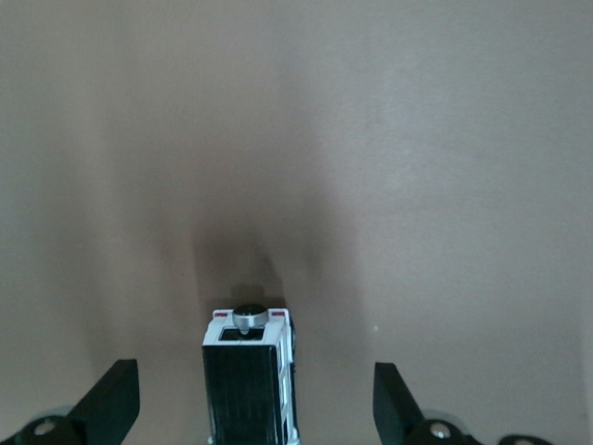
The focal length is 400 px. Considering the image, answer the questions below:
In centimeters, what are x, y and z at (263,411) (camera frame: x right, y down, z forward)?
(-1.8, 10.4, 21.8)

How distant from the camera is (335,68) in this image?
0.239m

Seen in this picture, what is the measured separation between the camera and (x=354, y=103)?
24.1cm

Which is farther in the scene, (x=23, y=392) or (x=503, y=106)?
(x=23, y=392)

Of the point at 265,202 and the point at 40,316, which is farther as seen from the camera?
the point at 40,316

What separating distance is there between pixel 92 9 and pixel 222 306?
204mm

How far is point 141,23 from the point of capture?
243 mm

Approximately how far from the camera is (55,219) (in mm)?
268

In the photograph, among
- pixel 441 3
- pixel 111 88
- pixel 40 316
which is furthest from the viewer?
pixel 40 316

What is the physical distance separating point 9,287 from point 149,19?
0.209 metres

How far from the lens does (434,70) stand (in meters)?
0.235

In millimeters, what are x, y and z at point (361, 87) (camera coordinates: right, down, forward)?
(38, -80, 240)

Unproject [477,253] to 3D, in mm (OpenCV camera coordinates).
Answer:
(112, 19, 250)

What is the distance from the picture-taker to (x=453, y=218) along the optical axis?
248 mm

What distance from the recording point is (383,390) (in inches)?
5.18

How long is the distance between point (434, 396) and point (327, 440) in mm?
81

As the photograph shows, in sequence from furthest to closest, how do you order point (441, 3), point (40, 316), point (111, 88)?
1. point (40, 316)
2. point (111, 88)
3. point (441, 3)

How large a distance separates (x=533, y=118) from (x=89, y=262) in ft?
0.970

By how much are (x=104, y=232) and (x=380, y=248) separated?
184 mm

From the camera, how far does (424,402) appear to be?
269 mm

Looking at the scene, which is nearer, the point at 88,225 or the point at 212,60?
the point at 212,60

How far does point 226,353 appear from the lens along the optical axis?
215 millimetres

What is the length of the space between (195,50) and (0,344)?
0.254m
